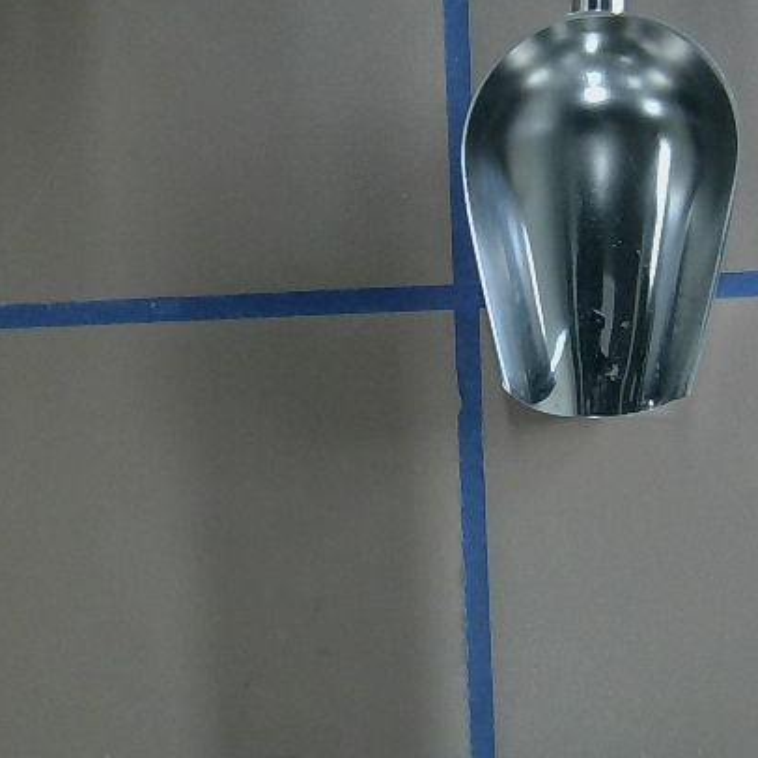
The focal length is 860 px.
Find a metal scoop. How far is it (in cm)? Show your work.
Pixel: (598, 217)
Opposite edges: (463, 140), (738, 140)
Size in pixels = 738 - 463 = 275 px
Actual size ~ 9.5 cm
Depth = focal length * actual size / size in pixels = 860 * 9.5 / 275 = 29.7 cm
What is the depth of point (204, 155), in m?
0.349
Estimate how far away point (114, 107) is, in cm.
35.1
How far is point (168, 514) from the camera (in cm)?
34.8
